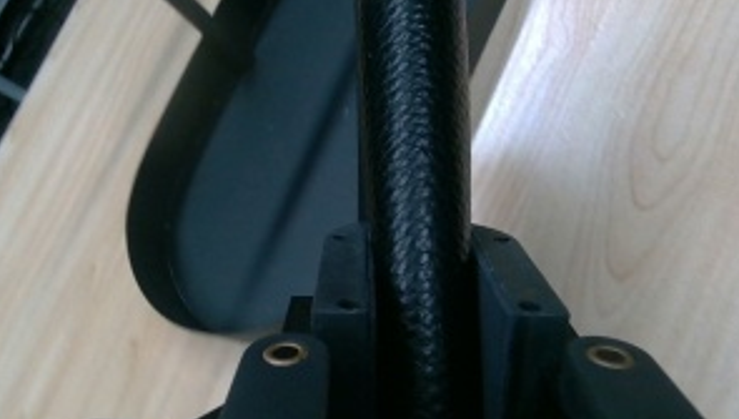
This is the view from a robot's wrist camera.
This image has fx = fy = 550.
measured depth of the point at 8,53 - 1.502 meters
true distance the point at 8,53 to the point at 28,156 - 1.366 meters
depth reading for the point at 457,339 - 0.090 meters
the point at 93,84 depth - 0.411 meters
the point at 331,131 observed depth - 0.296 meters
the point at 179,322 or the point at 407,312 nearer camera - the point at 407,312
